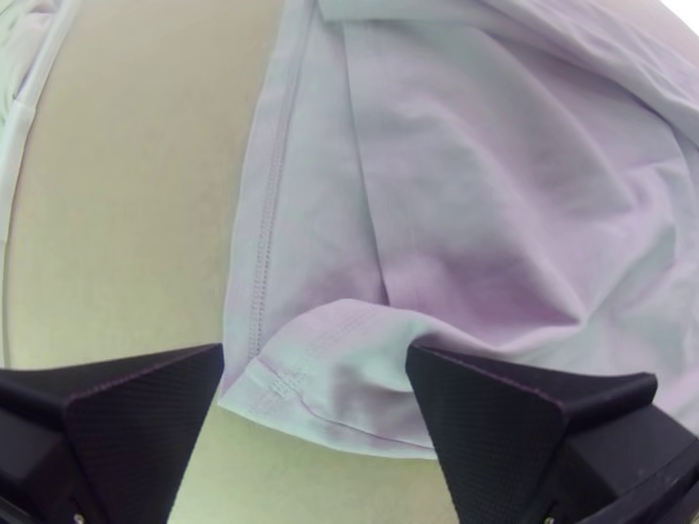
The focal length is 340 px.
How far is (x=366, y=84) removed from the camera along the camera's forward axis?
15.2 centimetres

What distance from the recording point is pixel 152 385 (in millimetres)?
60

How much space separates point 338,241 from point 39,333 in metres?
0.19

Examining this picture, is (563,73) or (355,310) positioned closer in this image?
(355,310)

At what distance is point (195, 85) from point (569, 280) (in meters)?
0.21

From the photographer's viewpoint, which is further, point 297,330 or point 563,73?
point 563,73

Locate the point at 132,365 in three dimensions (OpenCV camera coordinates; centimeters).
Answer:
(-4.7, 2.3, 6.0)

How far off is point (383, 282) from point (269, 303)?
50mm

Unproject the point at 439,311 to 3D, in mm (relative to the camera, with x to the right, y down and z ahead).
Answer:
(37, 20, 132)

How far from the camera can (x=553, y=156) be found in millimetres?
150

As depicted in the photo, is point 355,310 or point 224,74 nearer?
point 355,310

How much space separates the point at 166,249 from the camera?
0.466 feet

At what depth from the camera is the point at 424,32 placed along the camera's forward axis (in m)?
0.15

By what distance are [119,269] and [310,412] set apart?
0.12 meters

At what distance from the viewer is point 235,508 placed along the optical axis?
13.2 centimetres

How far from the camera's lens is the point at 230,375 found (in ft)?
0.45

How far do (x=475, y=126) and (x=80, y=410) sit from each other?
181 millimetres

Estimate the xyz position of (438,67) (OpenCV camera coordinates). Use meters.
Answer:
(0.050, -0.104, 0.155)

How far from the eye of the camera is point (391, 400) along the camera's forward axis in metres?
0.13

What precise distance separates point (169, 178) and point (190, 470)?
0.15m

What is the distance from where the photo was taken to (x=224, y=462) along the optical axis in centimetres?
13.5
